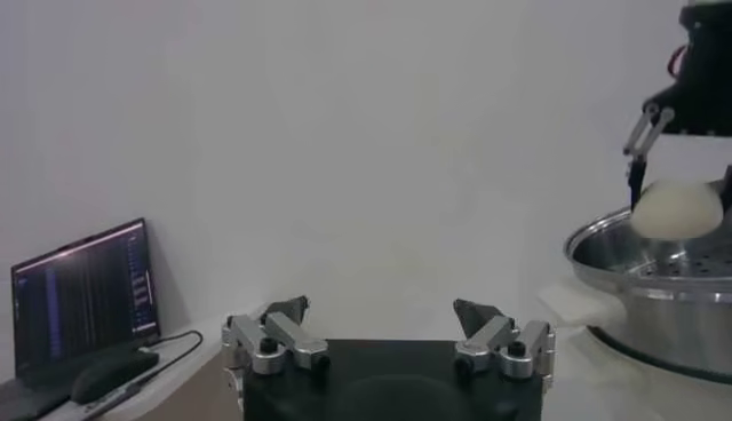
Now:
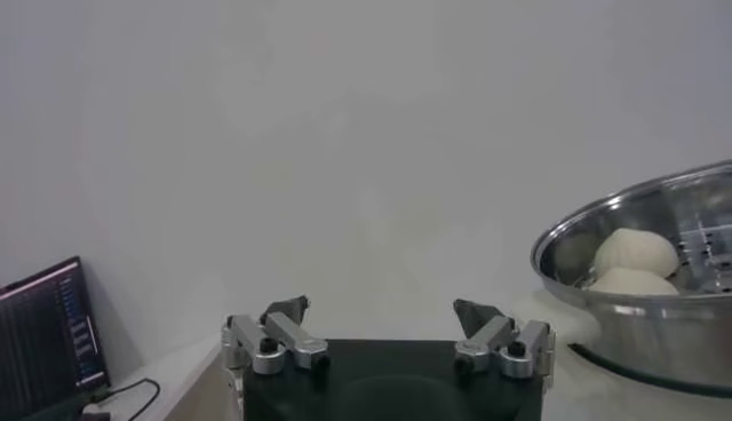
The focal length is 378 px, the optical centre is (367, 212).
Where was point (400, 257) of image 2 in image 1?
[437, 246]
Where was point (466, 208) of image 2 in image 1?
[507, 203]
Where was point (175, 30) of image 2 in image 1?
[245, 16]
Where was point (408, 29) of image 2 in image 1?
[464, 21]
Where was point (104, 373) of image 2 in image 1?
[156, 324]
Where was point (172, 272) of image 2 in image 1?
[222, 240]
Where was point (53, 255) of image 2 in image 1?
[123, 214]
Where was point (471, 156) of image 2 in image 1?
[517, 151]
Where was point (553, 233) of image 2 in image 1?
[591, 228]
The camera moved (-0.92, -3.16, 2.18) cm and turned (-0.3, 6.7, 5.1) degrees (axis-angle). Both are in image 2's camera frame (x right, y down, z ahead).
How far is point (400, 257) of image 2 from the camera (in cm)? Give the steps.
Same point in image 1: (437, 246)
Lens distortion: small
With the camera's turn undone = (437, 246) rotated by (0.3, -6.7, -5.1) degrees = (395, 239)
Shift in y = 239 - 257 = -18 px
Pixels from centre = 239 - 212 = 27 px
Depth = (focal length * move down - pixels from centre * move ahead) / shift = (378 * (-3.16) - 27 * 2.18) / (-18) = (-1194.48 - 58.86) / (-18) = -1253.34 / (-18) = 69.6 cm
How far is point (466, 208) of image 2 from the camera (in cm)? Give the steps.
Same point in image 1: (507, 203)
Lens distortion: small
With the camera's turn undone = (507, 203) rotated by (0.3, -6.7, -5.1) degrees = (457, 191)
Shift in y = 191 - 208 = -17 px
Pixels from centre = 191 - 212 = -21 px
Depth = (focal length * move down - pixels from centre * move ahead) / shift = (378 * (-3.16) - (-21) * 2.18) / (-17) = (-1194.48 - (-45.78)) / (-17) = -1148.7 / (-17) = 67.6 cm
